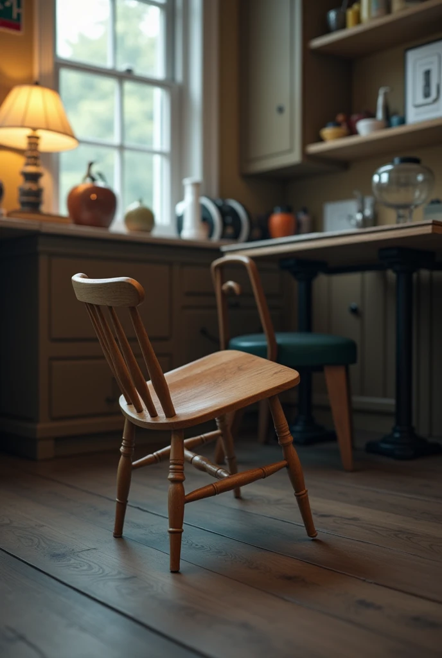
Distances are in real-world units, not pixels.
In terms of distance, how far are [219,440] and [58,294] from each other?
86 cm

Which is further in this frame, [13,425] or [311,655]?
[13,425]

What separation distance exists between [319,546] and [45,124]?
1.98 m

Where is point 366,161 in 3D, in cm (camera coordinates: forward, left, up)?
(348, -71, 82)

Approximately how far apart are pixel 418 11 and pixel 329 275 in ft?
4.06

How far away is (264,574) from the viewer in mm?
1402

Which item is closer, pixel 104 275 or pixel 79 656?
pixel 79 656

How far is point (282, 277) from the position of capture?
3.61 metres

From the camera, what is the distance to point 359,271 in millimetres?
3111

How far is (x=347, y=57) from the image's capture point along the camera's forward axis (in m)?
3.56

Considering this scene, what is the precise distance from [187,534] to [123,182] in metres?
2.26

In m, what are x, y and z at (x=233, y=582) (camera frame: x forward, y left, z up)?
(1.36, -0.02, -0.48)

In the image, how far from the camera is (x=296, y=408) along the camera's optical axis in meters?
3.61

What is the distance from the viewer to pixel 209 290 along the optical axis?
126 inches

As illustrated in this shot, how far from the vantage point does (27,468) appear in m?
2.50

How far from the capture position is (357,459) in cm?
265

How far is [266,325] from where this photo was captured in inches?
92.5

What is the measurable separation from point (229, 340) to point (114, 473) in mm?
624

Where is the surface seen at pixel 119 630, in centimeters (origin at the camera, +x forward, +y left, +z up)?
(114, 16, -48)

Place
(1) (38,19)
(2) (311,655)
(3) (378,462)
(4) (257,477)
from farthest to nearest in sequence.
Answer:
(1) (38,19), (3) (378,462), (4) (257,477), (2) (311,655)

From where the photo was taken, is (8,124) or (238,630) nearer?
(238,630)

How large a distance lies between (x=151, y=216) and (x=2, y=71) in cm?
86

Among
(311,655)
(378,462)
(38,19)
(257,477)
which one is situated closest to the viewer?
(311,655)
